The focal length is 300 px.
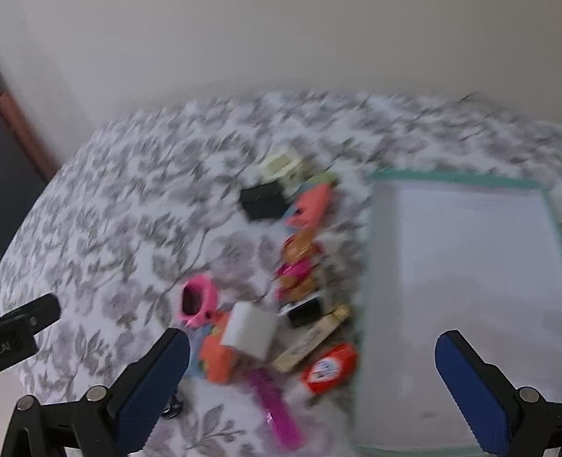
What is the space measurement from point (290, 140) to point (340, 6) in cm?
27.3

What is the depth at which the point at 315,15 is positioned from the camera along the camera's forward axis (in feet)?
1.44

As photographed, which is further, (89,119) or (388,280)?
(89,119)

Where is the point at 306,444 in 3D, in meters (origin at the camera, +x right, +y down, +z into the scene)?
(0.017, 0.184, 0.204)

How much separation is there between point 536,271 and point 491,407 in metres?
0.28

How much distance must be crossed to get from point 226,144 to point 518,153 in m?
0.48

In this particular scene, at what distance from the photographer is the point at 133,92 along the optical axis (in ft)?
2.38

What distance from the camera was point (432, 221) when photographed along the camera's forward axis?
305 millimetres

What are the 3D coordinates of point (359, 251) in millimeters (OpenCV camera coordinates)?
(84, 24, 310)

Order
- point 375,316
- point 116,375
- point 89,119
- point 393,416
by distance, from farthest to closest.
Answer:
point 89,119
point 116,375
point 375,316
point 393,416

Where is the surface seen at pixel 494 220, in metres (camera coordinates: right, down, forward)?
(0.249, -0.013, 0.283)

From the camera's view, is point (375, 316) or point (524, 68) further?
point (524, 68)

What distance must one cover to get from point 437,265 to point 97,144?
0.85 meters

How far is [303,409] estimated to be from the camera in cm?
22.6

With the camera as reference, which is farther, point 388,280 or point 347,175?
point 347,175

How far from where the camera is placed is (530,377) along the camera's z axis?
0.572ft

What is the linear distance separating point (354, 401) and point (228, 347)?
0.405ft

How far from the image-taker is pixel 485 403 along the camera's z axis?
5.8cm

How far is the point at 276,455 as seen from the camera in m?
0.20

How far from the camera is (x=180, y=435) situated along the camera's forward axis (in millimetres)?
228

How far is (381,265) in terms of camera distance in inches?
11.40

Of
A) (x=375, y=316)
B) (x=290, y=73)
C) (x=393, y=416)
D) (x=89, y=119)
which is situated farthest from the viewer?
(x=89, y=119)

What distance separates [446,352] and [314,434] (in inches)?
7.15
